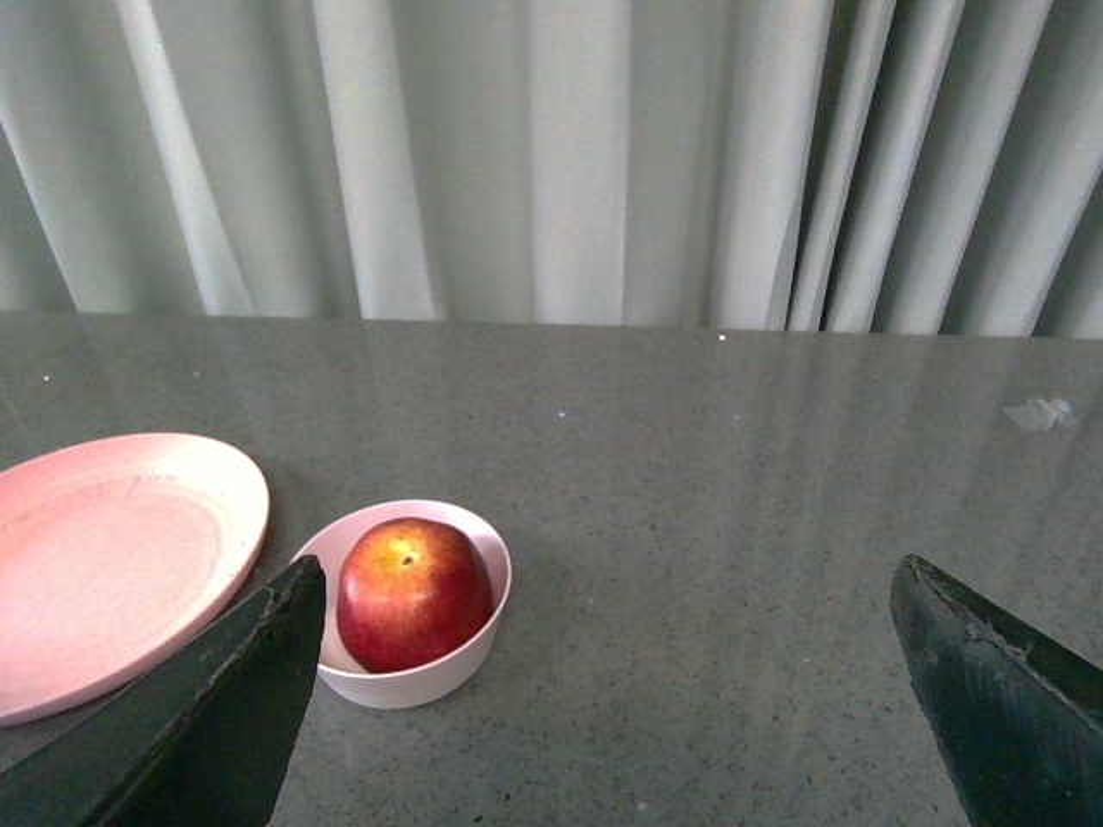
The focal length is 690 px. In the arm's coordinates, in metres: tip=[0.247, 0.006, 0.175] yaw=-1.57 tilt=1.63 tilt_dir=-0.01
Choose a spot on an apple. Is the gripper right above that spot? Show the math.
Apple: pixel (411, 591)
Where the gripper would land: below the image
Error right in the image ~ -0.081 m
Error up in the image ~ 0.184 m
Image right, in the arm's axes = (cos(yaw), sin(yaw)) = (cos(-1.57), sin(-1.57)) = (0.001, -1.000)
Image up, in the arm's axes = (-sin(yaw), cos(yaw)) = (1.000, 0.001)
Move = error right * image right + error up * image up = -0.081 * (0.001, -1.000) + 0.184 * (1.000, 0.001) = (0.184, 0.081) m
Goal = tip + move = (0.247, 0.006) + (0.184, 0.081) = (0.431, 0.087) m
Length of the move = sqrt(0.184**2 + 0.081**2) = 0.201 m
Lined up (within 0.02 m)? 0.201 >= 0.02, so no
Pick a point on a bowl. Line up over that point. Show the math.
Bowl: pixel (443, 662)
Where the gripper would land: below the image
Error right in the image ~ -0.066 m
Error up in the image ~ 0.166 m
Image right, in the arm's axes = (cos(yaw), sin(yaw)) = (cos(-1.57), sin(-1.57)) = (0.001, -1.000)
Image up, in the arm's axes = (-sin(yaw), cos(yaw)) = (1.000, 0.001)
Move = error right * image right + error up * image up = -0.066 * (0.001, -1.000) + 0.166 * (1.000, 0.001) = (0.166, 0.066) m
Goal = tip + move = (0.247, 0.006) + (0.166, 0.066) = (0.413, 0.072) m
Length of the move = sqrt(0.166**2 + 0.066**2) = 0.179 m
Lined up before moving (within 0.02 m)? 0.179 >= 0.02, so no
